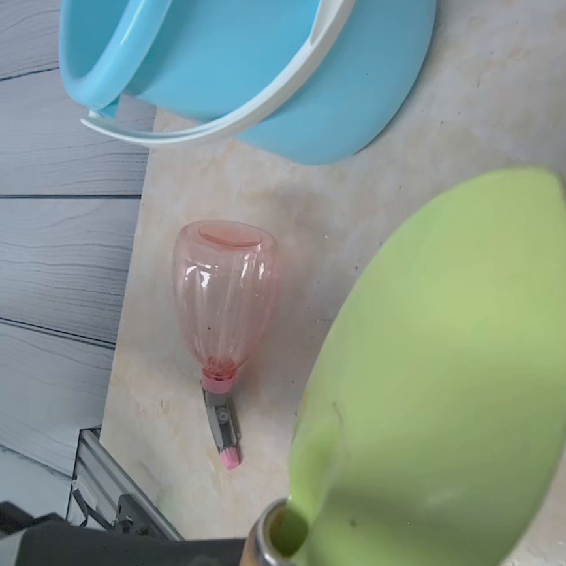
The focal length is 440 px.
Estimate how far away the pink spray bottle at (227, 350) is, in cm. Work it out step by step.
Actual size ≈ 20.0 cm
Edges: (227, 220), (227, 469)
Size in pixels = 469 - 220 = 249 px
Depth = focal length * actual size / size in pixels = 440 * 20.0 / 249 = 35.3 cm
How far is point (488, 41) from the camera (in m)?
0.26
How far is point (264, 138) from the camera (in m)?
0.29
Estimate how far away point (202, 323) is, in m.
0.33
